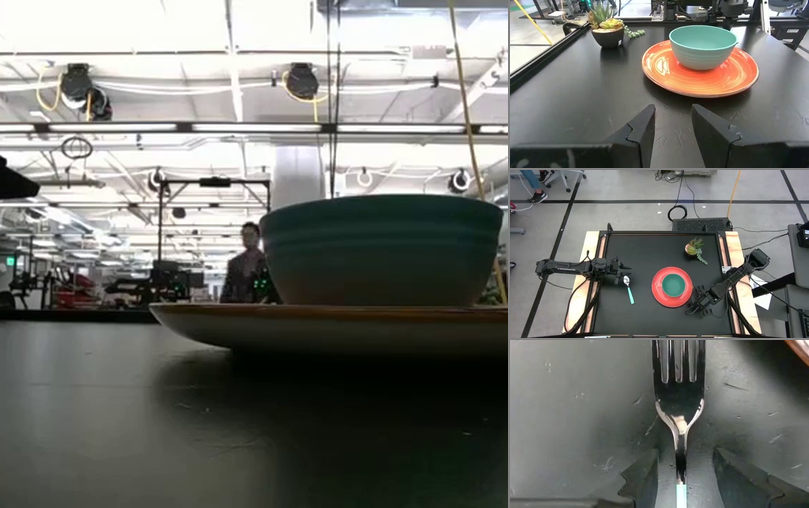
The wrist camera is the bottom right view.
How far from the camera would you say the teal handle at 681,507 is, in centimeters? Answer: approximately 11.1 centimeters
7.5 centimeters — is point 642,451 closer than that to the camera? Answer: no
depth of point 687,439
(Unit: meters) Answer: approximately 0.108 meters
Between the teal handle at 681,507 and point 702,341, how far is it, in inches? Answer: approximately 3.5 inches
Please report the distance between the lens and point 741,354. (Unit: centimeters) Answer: approximately 9.8 centimeters
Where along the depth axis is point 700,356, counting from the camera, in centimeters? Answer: approximately 9.7 centimeters
